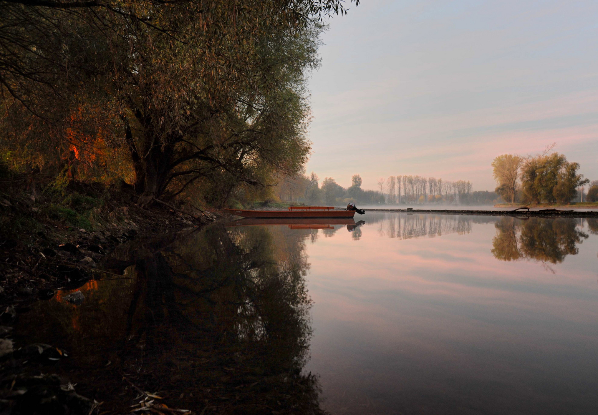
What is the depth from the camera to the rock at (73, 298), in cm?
462.5
